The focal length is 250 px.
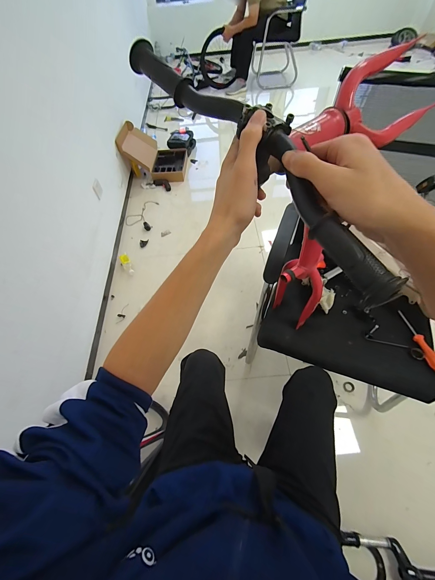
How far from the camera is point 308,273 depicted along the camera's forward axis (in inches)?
24.65

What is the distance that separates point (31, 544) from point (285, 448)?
0.52 meters

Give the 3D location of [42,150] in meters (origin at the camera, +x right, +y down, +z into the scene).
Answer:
(-0.699, -0.558, 0.980)

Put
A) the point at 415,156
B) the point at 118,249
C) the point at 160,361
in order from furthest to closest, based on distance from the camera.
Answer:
the point at 118,249, the point at 415,156, the point at 160,361

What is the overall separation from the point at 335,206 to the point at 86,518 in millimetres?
329

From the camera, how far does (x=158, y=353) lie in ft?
0.94

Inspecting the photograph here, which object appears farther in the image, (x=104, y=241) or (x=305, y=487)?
(x=104, y=241)

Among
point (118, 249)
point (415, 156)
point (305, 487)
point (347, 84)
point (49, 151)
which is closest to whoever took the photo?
point (347, 84)

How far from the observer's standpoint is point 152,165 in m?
1.90

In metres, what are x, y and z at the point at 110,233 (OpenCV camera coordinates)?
(-0.648, -0.341, 1.485)

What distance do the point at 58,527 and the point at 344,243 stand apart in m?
0.32

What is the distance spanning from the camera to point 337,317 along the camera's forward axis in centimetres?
76.5

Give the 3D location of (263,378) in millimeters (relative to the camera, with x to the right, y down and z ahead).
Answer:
(211, 407, 1128)

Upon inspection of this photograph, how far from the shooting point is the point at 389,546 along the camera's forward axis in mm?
773

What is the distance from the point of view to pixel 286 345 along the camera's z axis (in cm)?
75.2

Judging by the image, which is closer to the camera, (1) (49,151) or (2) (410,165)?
(2) (410,165)

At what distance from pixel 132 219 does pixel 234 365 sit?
1.25 metres

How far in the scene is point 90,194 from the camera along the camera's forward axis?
4.257ft

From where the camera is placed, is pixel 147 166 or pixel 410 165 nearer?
pixel 410 165

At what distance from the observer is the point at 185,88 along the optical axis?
0.29 m

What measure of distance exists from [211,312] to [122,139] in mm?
1505

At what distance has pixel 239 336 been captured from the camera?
48.74 inches

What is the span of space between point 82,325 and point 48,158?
2.370 ft
